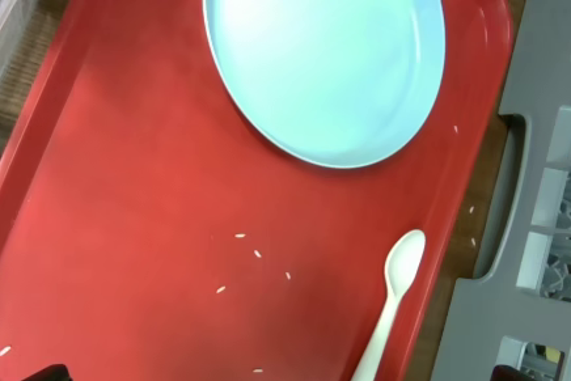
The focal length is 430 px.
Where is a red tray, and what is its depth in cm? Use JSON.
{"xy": [142, 176], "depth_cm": 24.8}
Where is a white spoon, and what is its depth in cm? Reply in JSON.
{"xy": [406, 253], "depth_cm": 33.1}
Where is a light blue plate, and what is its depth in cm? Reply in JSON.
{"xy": [330, 63], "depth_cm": 29.6}
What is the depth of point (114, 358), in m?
0.249
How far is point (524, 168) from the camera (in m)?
0.342
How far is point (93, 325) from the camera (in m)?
0.243
